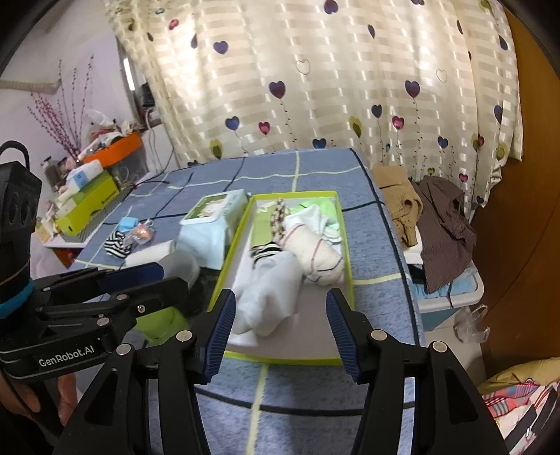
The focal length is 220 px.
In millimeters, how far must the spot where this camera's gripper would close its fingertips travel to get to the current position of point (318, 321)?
120

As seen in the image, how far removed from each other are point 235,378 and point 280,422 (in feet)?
0.22

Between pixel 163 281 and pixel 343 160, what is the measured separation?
52.4 centimetres

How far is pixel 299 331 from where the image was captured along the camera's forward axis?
0.22 m

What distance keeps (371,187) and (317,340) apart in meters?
0.31

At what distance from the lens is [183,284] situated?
134 millimetres

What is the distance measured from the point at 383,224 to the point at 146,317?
1.146 ft

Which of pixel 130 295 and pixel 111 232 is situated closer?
pixel 130 295

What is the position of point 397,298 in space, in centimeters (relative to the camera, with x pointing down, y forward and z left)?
(7.1, 22.0, -14.0)

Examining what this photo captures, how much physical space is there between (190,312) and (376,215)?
0.32 meters

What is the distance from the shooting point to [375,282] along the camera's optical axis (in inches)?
9.77

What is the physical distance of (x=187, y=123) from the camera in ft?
2.08

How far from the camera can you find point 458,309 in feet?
1.73

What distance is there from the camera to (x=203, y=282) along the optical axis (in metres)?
0.27

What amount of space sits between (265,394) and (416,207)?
534 millimetres

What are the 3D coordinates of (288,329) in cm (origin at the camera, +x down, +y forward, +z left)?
(10.2, 22.5, -1.0)

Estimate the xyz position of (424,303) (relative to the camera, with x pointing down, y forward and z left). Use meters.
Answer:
(0.203, 0.534, -0.447)

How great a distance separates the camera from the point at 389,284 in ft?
0.78

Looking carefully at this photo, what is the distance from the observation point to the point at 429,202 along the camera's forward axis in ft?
2.07

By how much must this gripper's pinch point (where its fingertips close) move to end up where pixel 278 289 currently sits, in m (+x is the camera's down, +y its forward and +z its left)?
(0.014, 0.079, 0.002)

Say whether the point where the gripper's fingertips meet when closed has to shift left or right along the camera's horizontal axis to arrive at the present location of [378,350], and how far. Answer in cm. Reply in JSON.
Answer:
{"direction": "right", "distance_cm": 3.6}

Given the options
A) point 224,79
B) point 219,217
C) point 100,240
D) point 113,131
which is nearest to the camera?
point 219,217

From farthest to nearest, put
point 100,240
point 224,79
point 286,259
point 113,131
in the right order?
point 113,131 > point 224,79 > point 100,240 > point 286,259

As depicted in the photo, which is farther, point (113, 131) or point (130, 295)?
point (113, 131)

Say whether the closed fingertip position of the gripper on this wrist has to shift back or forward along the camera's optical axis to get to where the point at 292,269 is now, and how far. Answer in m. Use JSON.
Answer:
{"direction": "forward", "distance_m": 0.094}

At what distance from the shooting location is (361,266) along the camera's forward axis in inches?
10.77
